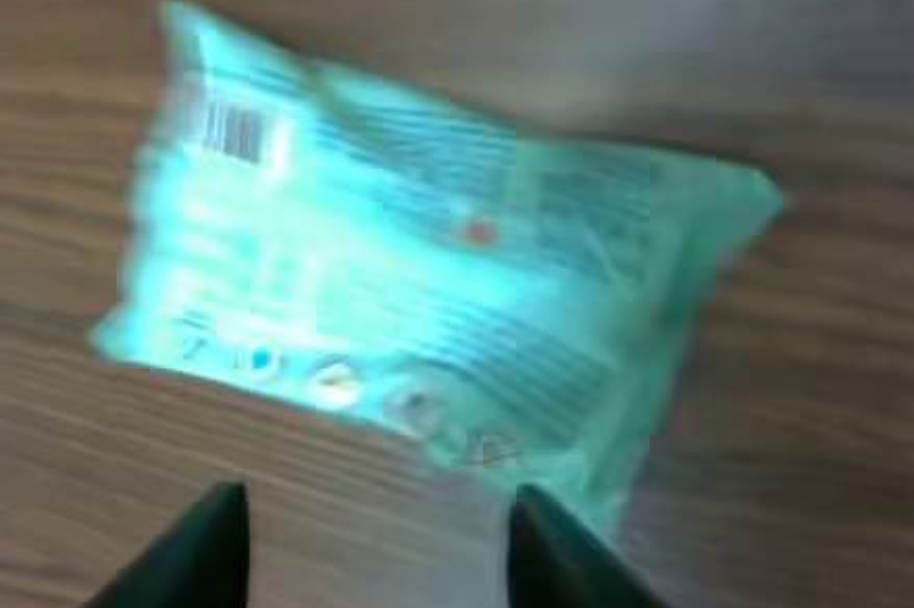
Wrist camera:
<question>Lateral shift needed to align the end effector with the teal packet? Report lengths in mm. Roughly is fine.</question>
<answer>8 millimetres to the right</answer>
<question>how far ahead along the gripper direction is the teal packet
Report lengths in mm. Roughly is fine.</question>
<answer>About 69 millimetres</answer>
